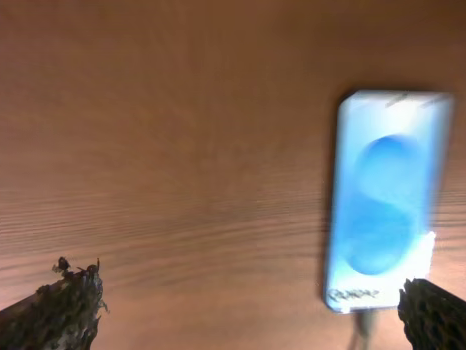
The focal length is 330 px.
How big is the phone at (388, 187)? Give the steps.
True size ≈ 16.3 cm
Opposite edges: (379, 307), (396, 91)
Size in the image = √((396 − 379)² + (307 − 91)²) = 217 px
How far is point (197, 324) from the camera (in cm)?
23.5
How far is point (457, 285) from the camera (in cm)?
27.1
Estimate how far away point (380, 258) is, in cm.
24.3
